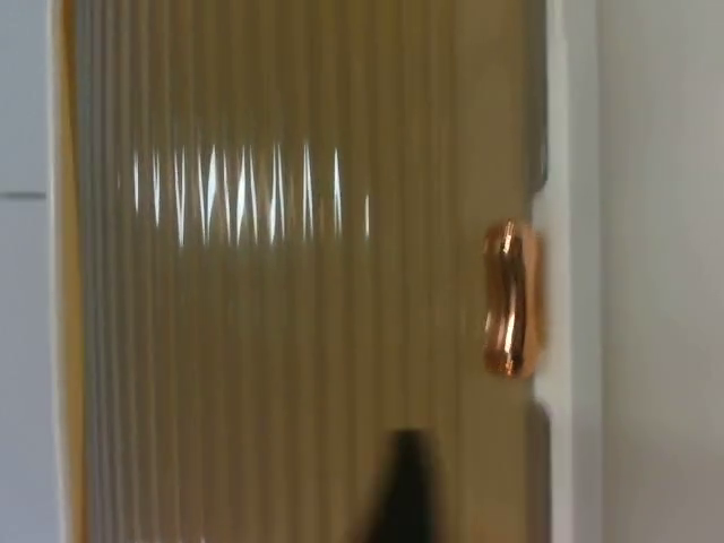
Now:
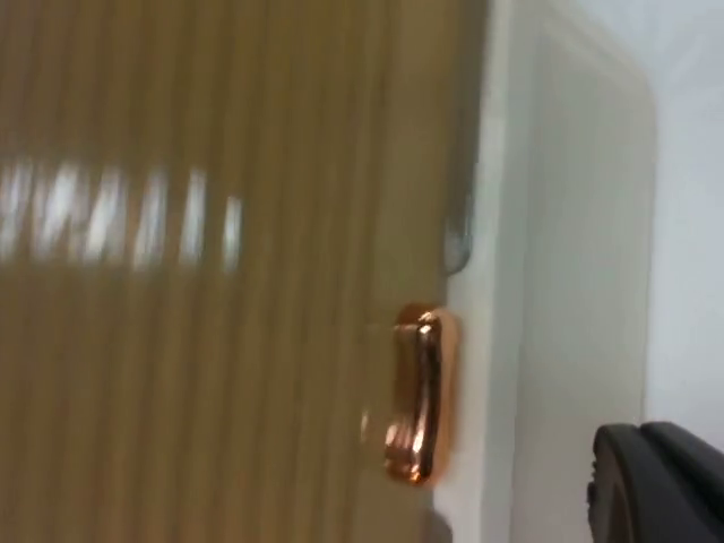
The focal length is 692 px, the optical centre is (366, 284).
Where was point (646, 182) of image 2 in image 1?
out of view
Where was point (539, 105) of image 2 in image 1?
[616, 32]
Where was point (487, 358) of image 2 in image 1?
[568, 261]
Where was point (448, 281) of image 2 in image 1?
[533, 202]
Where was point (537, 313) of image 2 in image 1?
[634, 224]
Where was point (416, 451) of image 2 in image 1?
[508, 342]
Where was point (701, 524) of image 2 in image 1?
on the gripper
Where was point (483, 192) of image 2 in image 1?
[558, 118]
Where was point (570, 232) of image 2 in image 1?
[668, 146]
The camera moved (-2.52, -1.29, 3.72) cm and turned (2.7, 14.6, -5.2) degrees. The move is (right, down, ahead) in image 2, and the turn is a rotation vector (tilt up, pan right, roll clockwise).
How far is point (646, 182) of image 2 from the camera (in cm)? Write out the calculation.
Same point in image 1: out of view, so can't triangulate
Depth by eye ≈ 27.1 cm
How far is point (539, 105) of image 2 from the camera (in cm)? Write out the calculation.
Same point in image 1: (616, 32)
Lens distortion: small
Corrected for the turn = (616, 32) rotated by (-2.7, -14.6, 5.2) degrees = (446, 96)
Disparity in x = 446 − 539 = -93 px
Pixels from centre = 446 − 366 = 80 px
Depth = (focal length × move right − pixels from centre × move ahead) ÷ disparity = (692 × (-2.52) − 80 × 3.72) ÷ (-93) = (-1743.84 − 297.6) ÷ (-93) = -2041.44 ÷ (-93) = 22.0 cm
